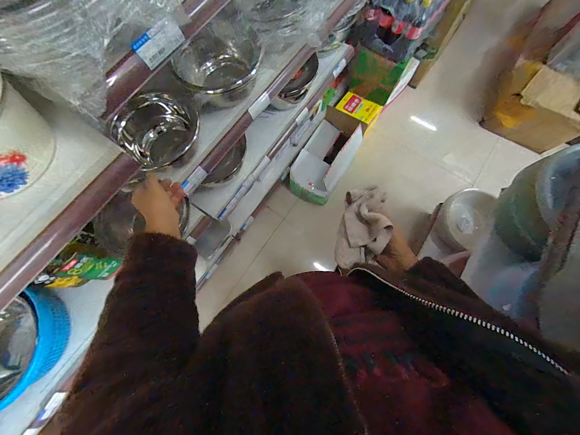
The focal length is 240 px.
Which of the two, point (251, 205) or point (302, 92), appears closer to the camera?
point (302, 92)

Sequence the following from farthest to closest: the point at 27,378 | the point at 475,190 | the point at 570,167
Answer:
the point at 475,190, the point at 570,167, the point at 27,378

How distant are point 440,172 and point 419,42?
0.820 meters

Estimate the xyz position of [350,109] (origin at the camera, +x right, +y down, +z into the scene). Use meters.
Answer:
(0.332, -0.597, 1.346)

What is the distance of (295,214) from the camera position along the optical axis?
138.7 cm

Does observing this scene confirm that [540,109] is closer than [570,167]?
No

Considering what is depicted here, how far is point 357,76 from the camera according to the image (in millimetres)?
1280

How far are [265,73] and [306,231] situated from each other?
2.905ft

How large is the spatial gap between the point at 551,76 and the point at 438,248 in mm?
1232

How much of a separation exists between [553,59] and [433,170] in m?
0.791

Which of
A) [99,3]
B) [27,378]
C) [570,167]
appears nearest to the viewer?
[99,3]

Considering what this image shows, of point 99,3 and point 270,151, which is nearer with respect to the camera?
point 99,3

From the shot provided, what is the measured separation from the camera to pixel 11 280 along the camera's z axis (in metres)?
0.381

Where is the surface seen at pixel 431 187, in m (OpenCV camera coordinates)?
(1.053, -0.225, 1.807)

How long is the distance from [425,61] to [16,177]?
1823mm

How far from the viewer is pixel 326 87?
1224 mm

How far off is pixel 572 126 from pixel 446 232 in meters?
1.015

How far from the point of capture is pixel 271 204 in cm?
134.0

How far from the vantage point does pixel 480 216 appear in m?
1.129

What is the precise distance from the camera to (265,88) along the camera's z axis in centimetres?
68.8

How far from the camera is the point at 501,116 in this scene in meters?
1.498

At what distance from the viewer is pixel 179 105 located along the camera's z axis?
1.880 ft

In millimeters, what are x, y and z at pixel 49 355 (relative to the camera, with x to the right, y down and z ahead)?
(-600, 344, 608)
